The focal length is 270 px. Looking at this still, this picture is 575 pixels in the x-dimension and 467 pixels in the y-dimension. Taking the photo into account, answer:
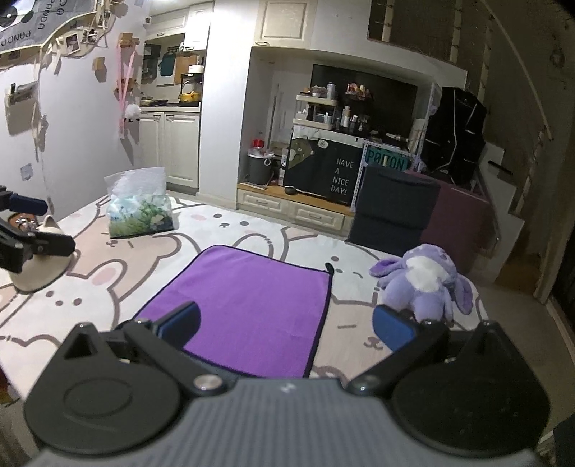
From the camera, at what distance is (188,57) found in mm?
2256

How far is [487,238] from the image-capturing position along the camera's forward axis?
1843 millimetres

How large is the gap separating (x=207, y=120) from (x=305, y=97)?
0.892 metres

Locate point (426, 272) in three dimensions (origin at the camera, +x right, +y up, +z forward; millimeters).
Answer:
(291, -59, 505)

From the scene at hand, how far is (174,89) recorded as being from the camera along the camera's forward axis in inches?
98.22

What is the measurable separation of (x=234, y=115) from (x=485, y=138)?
205.4 cm

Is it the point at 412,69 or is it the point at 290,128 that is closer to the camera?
the point at 412,69

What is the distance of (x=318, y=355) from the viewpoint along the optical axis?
1.297 ft

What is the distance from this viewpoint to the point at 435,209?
165.4 cm

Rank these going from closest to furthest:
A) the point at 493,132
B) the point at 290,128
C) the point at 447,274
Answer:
the point at 447,274
the point at 493,132
the point at 290,128

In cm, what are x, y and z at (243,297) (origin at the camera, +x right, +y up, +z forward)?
(-8.0, -9.8, 47.7)

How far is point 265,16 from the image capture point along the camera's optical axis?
1534mm

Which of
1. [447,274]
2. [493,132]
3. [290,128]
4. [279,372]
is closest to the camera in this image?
[279,372]

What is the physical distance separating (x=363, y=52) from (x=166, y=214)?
1.791 m

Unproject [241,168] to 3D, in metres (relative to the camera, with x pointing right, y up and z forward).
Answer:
(-0.418, 0.682, 2.328)

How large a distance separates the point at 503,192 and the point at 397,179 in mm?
1346

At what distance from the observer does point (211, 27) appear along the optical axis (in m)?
1.679

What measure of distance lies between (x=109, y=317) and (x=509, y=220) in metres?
2.594

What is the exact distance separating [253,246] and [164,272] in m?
0.219

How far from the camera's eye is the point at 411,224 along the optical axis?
122.8 centimetres

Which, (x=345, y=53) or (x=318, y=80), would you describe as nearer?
(x=345, y=53)

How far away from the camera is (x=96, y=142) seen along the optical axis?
0.903m

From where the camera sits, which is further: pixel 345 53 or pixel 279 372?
pixel 345 53
